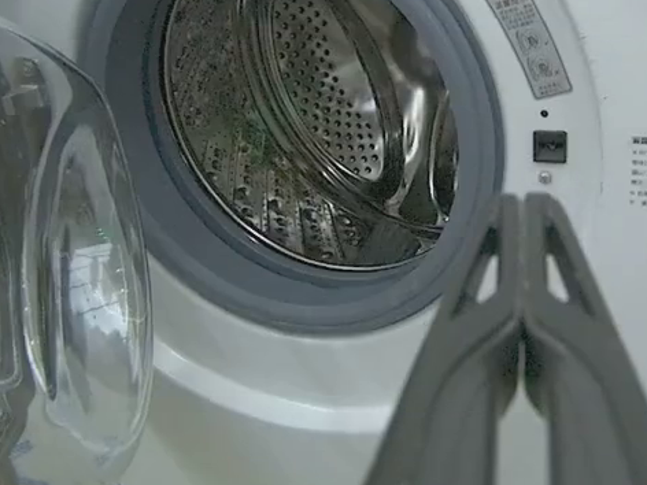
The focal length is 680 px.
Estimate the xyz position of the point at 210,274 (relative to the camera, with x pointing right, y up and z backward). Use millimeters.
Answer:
(-89, -25, -609)

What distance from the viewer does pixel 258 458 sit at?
2.120 ft

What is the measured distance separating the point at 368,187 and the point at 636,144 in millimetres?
582

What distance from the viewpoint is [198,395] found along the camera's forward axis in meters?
0.64

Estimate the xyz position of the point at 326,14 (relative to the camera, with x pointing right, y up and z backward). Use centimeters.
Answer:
(0.2, 29.0, -86.2)

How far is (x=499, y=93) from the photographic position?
0.42 meters

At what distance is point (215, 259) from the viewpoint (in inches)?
24.47

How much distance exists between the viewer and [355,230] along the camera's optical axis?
911 mm

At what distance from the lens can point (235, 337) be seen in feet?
2.03

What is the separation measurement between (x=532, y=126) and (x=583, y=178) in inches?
1.88

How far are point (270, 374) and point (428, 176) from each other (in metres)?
0.38

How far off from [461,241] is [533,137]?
0.10m

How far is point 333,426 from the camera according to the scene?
1.941 feet

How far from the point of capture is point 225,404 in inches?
24.98

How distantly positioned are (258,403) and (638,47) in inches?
17.17

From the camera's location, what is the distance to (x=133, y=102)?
59.7 centimetres

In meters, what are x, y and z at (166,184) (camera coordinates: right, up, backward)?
(-0.130, 0.052, -0.630)

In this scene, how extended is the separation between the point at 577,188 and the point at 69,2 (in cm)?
39.9
